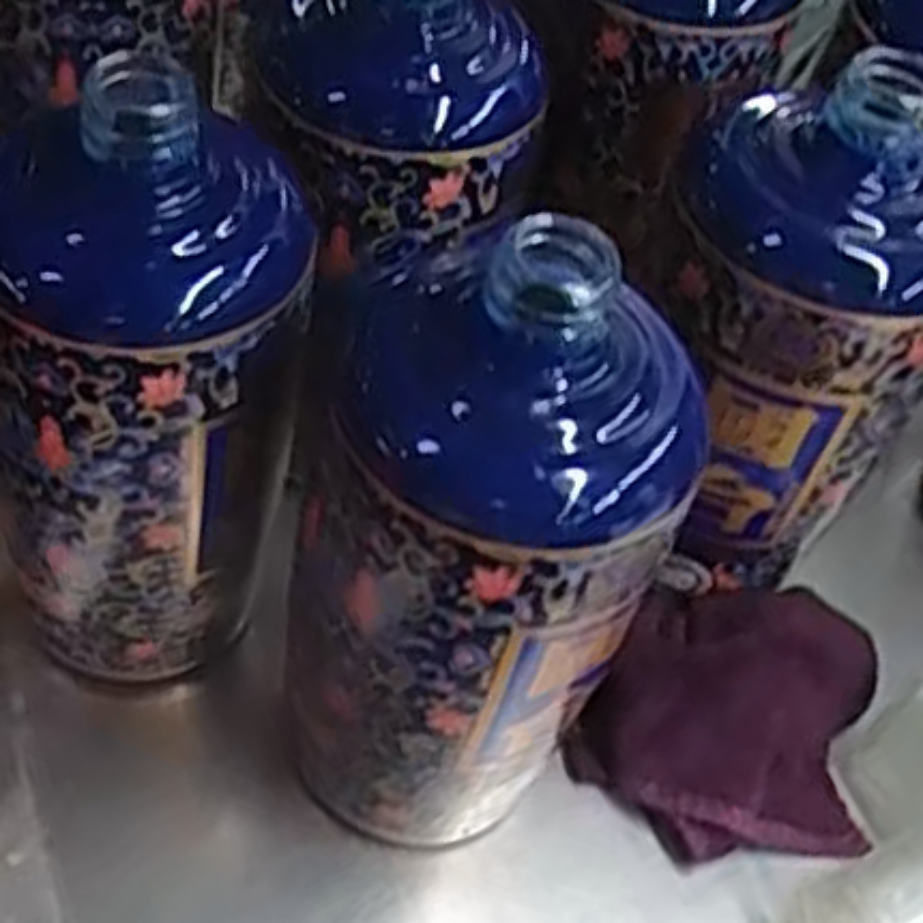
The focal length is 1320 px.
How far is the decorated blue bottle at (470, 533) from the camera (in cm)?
31.2
